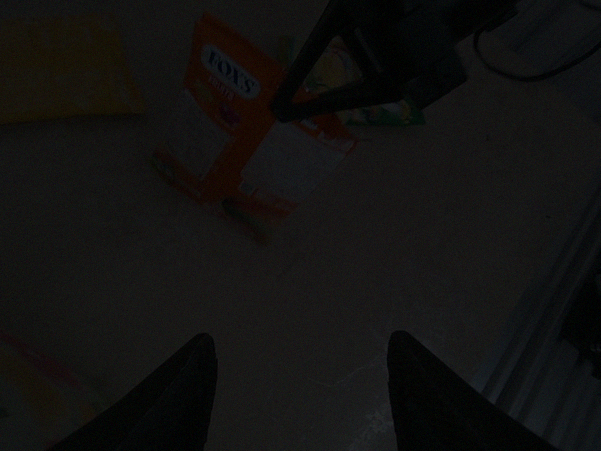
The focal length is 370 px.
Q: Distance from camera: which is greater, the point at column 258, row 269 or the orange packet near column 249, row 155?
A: the point at column 258, row 269
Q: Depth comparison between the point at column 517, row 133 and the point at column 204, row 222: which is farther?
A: the point at column 517, row 133
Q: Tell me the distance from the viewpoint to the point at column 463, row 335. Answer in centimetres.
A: 38.0 cm
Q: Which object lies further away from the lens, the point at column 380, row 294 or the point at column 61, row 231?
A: the point at column 380, row 294
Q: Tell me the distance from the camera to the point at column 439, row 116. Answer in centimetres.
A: 48.5 cm
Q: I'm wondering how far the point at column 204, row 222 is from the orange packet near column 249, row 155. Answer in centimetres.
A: 11.2 cm
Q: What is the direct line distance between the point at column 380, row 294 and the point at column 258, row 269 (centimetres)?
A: 12.7 cm
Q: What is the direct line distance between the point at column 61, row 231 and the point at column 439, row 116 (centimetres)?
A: 45.7 cm
